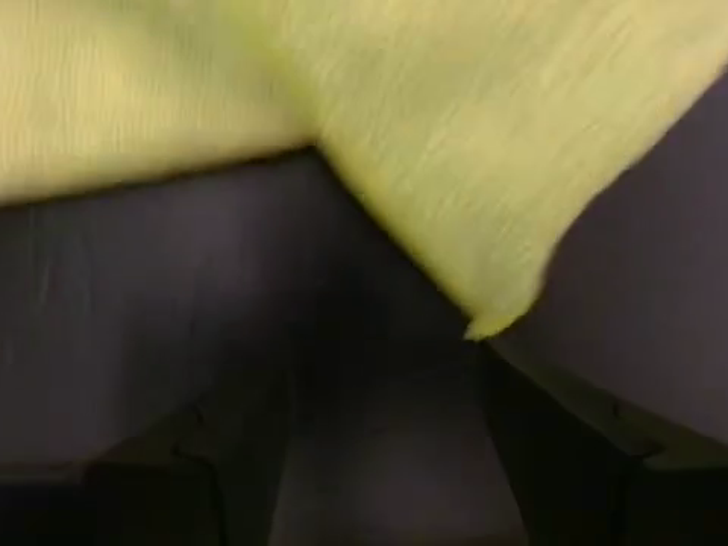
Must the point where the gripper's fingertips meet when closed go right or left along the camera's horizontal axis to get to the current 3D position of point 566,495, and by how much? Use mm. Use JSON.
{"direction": "right", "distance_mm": 25}

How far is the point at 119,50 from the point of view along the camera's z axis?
0.11 metres

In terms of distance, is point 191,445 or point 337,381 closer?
point 191,445

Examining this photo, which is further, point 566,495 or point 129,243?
point 129,243

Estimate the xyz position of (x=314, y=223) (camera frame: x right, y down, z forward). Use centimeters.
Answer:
(-1.3, -1.2, 12.4)

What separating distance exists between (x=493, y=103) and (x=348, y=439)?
9.0cm

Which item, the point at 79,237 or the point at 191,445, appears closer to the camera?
the point at 191,445

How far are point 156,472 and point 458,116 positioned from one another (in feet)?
0.32

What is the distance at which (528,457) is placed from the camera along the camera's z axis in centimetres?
8.5

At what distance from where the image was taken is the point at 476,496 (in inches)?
5.15

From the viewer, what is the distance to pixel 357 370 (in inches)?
4.98

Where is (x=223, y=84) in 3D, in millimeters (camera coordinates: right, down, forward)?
(-32, -43, 111)

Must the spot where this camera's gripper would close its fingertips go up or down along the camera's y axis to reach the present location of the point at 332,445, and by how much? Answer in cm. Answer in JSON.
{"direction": "down", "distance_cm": 2.5}

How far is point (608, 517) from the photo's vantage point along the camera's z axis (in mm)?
65

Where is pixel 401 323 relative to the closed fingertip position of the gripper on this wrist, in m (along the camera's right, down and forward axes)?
(0.004, -0.007, 0.018)

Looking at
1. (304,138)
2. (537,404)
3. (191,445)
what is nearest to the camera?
(191,445)

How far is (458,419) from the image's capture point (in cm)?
13.0

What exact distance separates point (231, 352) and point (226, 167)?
0.05 m

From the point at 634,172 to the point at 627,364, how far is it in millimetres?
52

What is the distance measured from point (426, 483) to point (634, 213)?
0.09 m

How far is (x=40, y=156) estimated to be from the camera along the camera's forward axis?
0.11 m

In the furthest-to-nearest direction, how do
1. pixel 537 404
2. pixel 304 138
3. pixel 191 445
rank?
pixel 304 138, pixel 537 404, pixel 191 445

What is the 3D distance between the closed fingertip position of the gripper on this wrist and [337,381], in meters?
0.02

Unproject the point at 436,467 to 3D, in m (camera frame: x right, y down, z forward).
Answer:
(0.019, 0.051, 0.129)

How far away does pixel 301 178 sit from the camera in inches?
4.86

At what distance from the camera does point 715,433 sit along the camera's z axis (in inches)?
5.38

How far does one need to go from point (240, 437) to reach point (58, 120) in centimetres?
8.6
